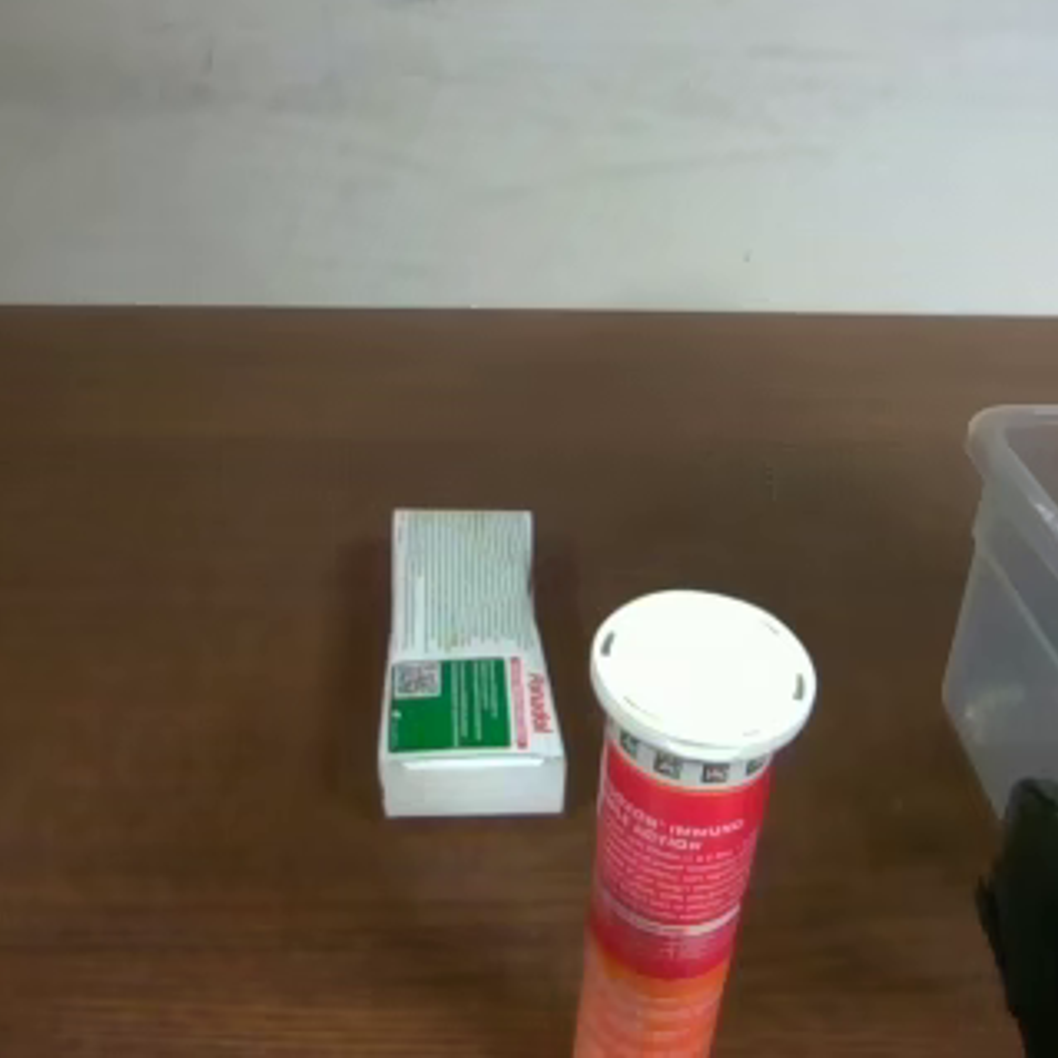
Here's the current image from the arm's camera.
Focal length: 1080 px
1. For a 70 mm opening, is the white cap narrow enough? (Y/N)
Y
